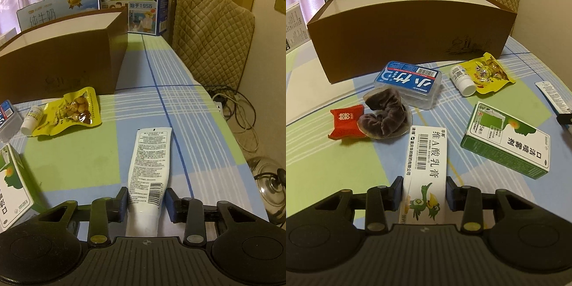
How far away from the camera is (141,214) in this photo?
0.420 feet

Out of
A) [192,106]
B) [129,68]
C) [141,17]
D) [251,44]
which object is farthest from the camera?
[251,44]

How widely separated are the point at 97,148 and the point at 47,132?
0.277 ft

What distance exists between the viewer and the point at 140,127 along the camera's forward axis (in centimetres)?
22.6

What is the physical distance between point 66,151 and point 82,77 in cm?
12.3

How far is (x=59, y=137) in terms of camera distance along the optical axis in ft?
0.716

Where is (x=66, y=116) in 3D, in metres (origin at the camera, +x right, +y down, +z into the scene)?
(-0.116, -0.041, 0.229)

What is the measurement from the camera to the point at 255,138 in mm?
626

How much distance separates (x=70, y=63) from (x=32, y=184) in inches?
7.25

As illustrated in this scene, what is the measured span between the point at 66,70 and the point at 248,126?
2.502ft

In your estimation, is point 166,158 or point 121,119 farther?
point 121,119

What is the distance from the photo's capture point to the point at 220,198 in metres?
0.164

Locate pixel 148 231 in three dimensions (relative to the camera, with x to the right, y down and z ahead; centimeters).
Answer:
(0.4, 7.2, 12.0)

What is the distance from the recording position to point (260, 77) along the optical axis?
57.9cm

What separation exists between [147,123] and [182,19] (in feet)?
1.747

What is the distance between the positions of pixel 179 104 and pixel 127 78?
4.61 inches

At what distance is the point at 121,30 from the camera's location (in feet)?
0.908

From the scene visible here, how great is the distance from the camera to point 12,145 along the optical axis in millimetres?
211

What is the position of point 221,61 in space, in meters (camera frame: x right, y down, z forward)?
(0.362, -0.386, 0.636)

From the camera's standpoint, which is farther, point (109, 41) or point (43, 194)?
point (109, 41)

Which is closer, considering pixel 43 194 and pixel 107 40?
pixel 43 194

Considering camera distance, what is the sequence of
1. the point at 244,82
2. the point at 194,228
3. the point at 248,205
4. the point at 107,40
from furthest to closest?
the point at 244,82 → the point at 107,40 → the point at 248,205 → the point at 194,228

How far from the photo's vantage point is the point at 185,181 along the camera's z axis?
178 millimetres
